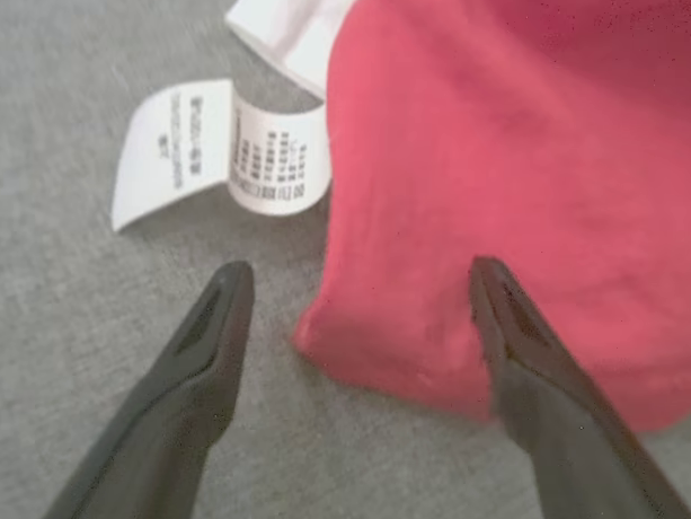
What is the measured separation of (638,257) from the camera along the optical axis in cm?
11.3

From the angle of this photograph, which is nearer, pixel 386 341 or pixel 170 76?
pixel 386 341

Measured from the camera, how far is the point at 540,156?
115 mm

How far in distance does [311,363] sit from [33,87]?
0.098 metres

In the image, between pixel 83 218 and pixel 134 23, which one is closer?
pixel 83 218

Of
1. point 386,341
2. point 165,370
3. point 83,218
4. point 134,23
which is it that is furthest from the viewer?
point 134,23

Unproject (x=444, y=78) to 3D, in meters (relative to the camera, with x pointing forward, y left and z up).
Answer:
(0.116, -0.021, 0.039)

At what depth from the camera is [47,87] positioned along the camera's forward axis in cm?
13.7

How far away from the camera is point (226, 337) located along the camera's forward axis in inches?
3.51

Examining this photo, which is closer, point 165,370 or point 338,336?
point 165,370

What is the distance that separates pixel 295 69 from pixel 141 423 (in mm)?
100

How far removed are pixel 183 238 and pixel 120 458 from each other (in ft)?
0.212

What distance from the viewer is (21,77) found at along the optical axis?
5.42 inches

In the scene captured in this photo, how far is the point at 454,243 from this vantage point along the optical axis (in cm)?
11.1

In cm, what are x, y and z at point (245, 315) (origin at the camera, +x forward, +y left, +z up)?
(9.7, 1.7, -1.0)

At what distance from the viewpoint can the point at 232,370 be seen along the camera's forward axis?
0.292 feet

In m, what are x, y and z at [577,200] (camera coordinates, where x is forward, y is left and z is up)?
(0.114, -0.049, 0.013)

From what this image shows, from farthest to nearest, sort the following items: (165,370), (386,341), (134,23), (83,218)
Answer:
(134,23) > (83,218) > (386,341) > (165,370)

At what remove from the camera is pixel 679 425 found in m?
0.129

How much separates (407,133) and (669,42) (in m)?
0.071

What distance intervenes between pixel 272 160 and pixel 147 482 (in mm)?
68

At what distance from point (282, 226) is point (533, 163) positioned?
0.191 ft

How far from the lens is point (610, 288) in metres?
0.113
